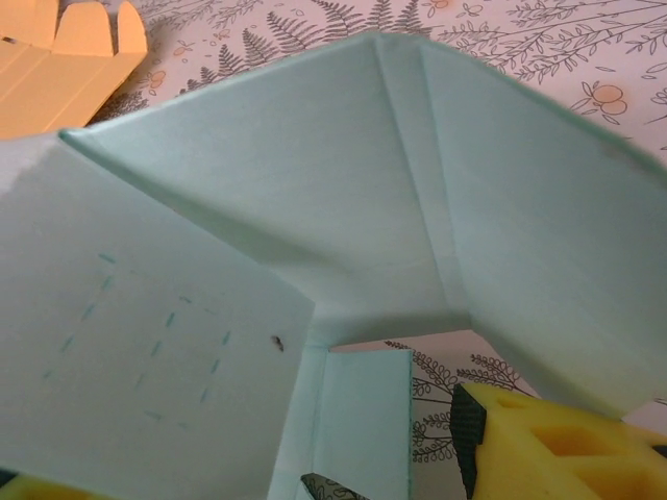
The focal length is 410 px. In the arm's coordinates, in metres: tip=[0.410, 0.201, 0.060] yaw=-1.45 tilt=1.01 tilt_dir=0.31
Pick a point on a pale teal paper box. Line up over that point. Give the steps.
Pale teal paper box: pixel (373, 181)
Where the gripper would land: (341, 404)
Error right in the image ≈ 0.020 m
Error up in the image ≈ 0.025 m
Image right, in the arm's axes = (cos(yaw), sin(yaw)) = (cos(-1.45), sin(-1.45)) = (0.121, -0.993)
Image up, in the arm's axes = (-sin(yaw), cos(yaw)) = (0.993, 0.121)
Move = error right × image right + error up × image up = 0.020 × (0.121, -0.993) + 0.025 × (0.993, 0.121) = (0.027, -0.017) m
Goal = tip + move = (0.410, 0.201) + (0.027, -0.017) = (0.437, 0.184) m
Length of the move = √(0.027² + (-0.017)²) = 0.032 m
Already lined up (within 0.02 m)? 0.032 ≥ 0.02, so no
